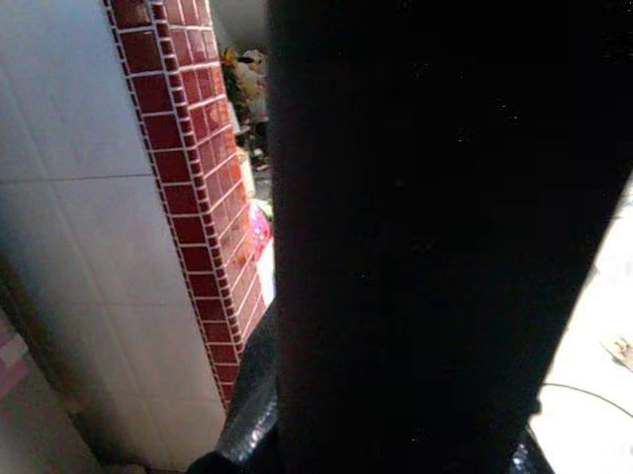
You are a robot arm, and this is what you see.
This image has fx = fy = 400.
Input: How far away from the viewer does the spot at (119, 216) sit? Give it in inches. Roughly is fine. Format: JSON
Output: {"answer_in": 23}
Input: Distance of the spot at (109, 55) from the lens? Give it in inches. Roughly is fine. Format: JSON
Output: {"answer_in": 19}
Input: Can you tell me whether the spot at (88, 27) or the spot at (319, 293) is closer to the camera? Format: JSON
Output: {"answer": "spot at (319, 293)"}
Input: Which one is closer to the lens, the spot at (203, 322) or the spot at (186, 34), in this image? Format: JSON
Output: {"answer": "spot at (186, 34)"}
